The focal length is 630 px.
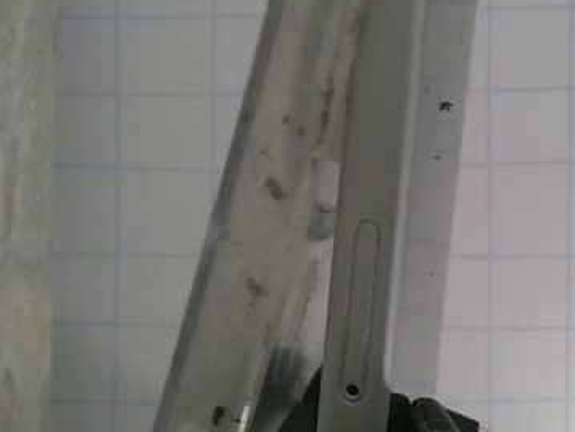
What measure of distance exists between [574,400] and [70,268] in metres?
0.478

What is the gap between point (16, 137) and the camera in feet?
1.551

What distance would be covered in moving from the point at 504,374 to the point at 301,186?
531mm

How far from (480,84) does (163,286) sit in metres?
0.343

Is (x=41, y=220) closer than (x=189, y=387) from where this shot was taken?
No

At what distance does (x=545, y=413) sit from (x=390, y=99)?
55.9 cm

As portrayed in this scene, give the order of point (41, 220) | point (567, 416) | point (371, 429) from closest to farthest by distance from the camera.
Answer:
point (371, 429)
point (41, 220)
point (567, 416)

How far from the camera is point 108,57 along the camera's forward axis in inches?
23.51

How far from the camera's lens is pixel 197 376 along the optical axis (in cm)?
9.5

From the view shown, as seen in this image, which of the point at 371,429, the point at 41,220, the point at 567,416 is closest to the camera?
the point at 371,429

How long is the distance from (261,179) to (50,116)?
0.473 m

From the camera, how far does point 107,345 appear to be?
0.598 metres

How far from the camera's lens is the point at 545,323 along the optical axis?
0.554m

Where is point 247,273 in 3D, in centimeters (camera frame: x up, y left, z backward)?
(-0.8, 0.6, -9.3)

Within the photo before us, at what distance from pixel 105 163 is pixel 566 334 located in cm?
44.9

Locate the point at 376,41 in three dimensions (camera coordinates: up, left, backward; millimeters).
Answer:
(23, -12, -83)

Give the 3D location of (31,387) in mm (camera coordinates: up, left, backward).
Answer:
(-129, 191, -495)

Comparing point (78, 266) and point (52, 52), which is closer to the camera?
point (52, 52)

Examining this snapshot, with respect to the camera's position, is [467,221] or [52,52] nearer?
[52,52]

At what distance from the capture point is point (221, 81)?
58.6 cm

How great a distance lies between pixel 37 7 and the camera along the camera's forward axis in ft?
1.639

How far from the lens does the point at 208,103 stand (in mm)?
587

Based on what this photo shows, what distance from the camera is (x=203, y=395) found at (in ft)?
0.310
